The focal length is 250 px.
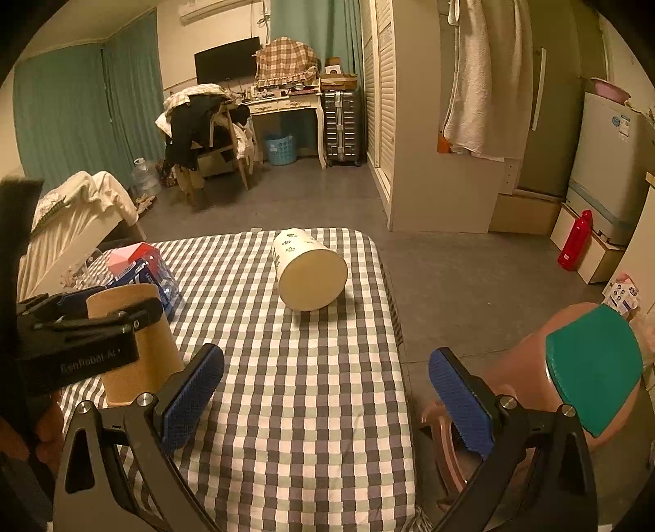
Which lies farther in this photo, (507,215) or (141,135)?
(141,135)

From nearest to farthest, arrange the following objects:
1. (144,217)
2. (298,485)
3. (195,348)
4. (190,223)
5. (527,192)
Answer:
(298,485) → (195,348) → (527,192) → (190,223) → (144,217)

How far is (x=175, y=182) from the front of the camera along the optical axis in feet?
7.662

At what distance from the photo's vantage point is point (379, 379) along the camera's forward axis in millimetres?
206

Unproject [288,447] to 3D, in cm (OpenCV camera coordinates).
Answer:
(-3.1, 13.5, 16.3)

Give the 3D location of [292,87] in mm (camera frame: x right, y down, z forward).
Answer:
(-320, -1688, 1803)

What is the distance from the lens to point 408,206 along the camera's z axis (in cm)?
122.1

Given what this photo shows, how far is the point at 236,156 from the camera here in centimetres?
165.8

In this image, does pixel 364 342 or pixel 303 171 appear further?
pixel 303 171

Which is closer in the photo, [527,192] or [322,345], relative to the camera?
[322,345]

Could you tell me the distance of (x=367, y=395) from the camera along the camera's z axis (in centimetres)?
19.5

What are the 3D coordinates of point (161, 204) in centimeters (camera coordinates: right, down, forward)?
(-162.1, -68.5, 200.4)

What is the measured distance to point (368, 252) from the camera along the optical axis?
344 millimetres

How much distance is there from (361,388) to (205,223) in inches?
66.99

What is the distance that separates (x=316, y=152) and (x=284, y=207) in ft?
3.725

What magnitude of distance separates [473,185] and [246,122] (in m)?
1.676

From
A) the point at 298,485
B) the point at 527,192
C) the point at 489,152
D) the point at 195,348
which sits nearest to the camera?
the point at 298,485

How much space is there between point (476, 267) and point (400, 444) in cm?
115.9

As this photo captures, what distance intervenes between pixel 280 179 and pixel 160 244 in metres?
1.856

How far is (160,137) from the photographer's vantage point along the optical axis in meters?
2.364

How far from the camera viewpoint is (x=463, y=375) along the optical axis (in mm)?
78

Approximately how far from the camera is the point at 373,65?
137.1 centimetres

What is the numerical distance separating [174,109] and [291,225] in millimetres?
1148

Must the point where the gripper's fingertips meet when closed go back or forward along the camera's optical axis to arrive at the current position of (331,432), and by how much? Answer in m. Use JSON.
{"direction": "forward", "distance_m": 0.043}

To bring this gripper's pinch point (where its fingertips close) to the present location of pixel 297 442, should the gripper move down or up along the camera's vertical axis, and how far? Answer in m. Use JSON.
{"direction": "down", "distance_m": 0.095}

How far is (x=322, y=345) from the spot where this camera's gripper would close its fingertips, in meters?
0.113

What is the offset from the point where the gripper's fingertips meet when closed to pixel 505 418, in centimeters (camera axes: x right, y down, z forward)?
(5.5, 0.8, -7.4)
